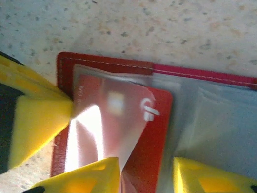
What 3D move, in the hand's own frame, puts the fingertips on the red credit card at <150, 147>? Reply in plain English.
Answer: 0.2 cm to the right, 0.5 cm up and 0.7 cm forward from the fingertips.
